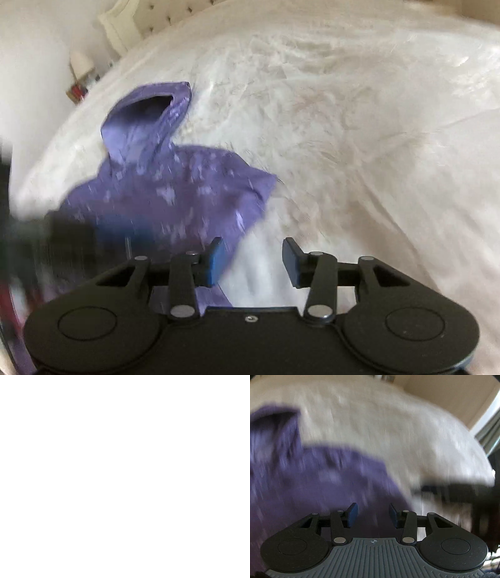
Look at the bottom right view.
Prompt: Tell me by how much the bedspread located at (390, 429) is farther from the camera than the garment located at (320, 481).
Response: ~9.8 cm

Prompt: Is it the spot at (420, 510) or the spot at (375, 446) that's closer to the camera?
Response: the spot at (420, 510)

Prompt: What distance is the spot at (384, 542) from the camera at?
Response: ~6.2 cm

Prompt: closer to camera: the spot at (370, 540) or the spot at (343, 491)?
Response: the spot at (370, 540)

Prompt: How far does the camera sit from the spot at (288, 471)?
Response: ~17.1 cm

